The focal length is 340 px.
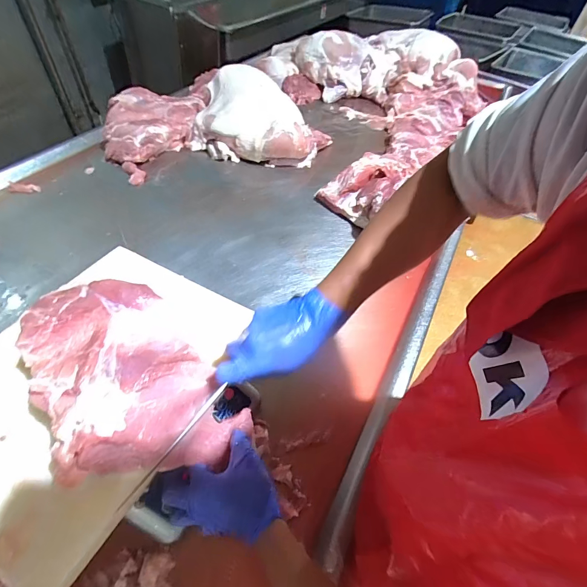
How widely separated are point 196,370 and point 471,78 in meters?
1.60

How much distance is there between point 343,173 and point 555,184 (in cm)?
72.0

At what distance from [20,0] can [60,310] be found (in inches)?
70.53

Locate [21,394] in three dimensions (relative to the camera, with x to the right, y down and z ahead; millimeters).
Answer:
(-334, 125, 412)

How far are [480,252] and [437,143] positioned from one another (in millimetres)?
1131

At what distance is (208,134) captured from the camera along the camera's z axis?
3.329 ft

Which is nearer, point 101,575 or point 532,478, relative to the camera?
point 532,478

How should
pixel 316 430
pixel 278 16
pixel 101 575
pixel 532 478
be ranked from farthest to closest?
pixel 278 16
pixel 316 430
pixel 101 575
pixel 532 478

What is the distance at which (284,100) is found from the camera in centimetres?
107.3

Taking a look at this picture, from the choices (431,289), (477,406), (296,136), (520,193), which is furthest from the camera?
(296,136)

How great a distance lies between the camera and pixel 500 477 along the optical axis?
0.20 m

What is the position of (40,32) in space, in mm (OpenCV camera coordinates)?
(-1130, -1168, 1500)

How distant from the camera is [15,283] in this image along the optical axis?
2.262ft

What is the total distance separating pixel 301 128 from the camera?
1.00 meters

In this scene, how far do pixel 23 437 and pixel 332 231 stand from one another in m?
0.71

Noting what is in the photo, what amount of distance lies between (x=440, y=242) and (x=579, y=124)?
0.622ft

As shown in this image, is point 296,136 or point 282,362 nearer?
point 282,362

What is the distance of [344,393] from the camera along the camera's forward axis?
0.59 m

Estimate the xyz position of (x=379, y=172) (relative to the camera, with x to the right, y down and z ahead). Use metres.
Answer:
(0.224, -0.314, 0.872)

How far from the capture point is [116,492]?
1.171 feet

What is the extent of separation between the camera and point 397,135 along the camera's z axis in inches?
45.10

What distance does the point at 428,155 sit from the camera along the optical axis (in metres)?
1.07

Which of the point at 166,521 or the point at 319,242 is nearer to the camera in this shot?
the point at 166,521
